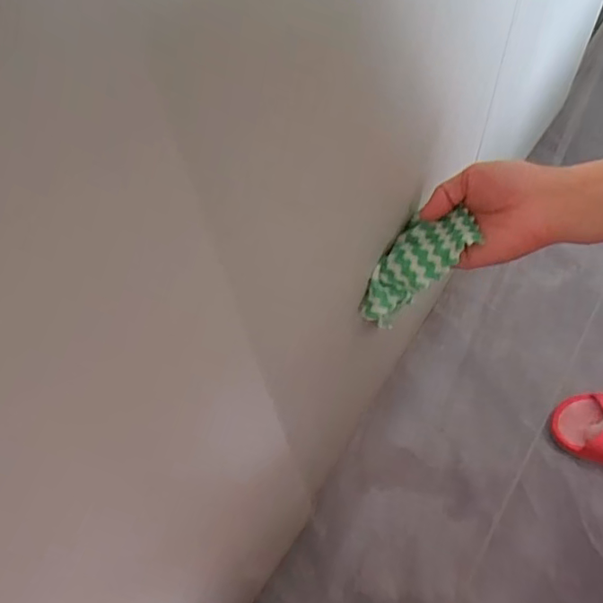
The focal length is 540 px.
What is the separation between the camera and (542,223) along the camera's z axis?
0.376 metres

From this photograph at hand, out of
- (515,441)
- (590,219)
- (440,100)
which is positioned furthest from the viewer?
(440,100)

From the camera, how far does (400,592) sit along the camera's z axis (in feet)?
2.086

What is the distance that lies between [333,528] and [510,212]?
0.448 metres

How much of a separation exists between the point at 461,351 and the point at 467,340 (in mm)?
19

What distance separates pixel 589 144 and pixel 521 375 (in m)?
0.496

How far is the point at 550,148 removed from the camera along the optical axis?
944mm

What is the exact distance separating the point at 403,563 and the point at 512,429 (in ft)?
0.724

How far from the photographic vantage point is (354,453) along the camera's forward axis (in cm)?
70.1

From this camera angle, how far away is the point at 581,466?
0.692m

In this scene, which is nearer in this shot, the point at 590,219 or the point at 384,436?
the point at 590,219

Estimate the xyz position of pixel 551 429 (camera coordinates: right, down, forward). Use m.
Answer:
(0.332, 0.170, 0.720)

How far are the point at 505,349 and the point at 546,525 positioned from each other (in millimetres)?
231

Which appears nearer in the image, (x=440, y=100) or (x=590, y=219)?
(x=590, y=219)

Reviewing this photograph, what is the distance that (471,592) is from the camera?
24.77 inches

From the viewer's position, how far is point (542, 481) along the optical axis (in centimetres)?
67.7

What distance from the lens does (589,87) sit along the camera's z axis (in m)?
1.076

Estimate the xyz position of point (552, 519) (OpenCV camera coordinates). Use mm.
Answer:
(303, 263, 656)

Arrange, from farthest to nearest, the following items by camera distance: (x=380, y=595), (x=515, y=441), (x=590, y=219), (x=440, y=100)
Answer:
1. (x=440, y=100)
2. (x=515, y=441)
3. (x=380, y=595)
4. (x=590, y=219)

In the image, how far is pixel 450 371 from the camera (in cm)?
75.7

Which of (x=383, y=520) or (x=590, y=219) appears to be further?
(x=383, y=520)

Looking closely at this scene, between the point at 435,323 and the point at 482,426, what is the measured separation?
0.512 feet

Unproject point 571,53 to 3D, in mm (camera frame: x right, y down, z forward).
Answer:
(774, -712, 1557)
